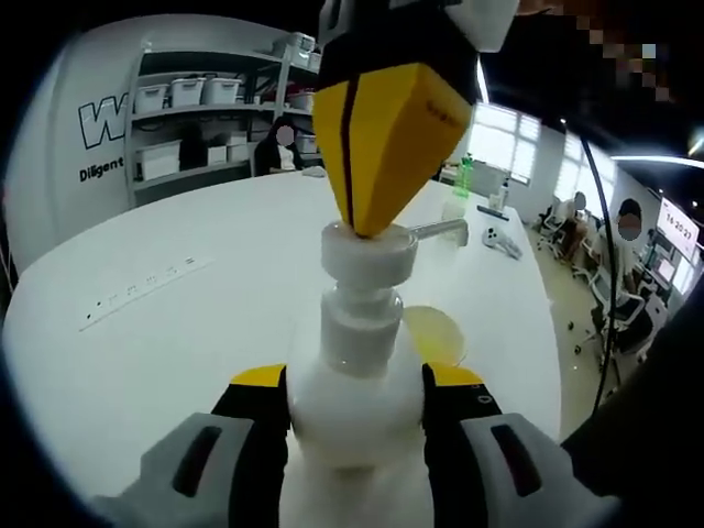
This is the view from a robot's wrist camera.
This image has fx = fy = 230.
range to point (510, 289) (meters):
0.4
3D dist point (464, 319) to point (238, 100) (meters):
3.2
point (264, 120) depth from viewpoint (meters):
2.6
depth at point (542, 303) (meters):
0.4
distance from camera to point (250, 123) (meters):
2.4
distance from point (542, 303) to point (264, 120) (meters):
3.4
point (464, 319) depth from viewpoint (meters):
0.3
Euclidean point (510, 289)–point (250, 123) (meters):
3.3
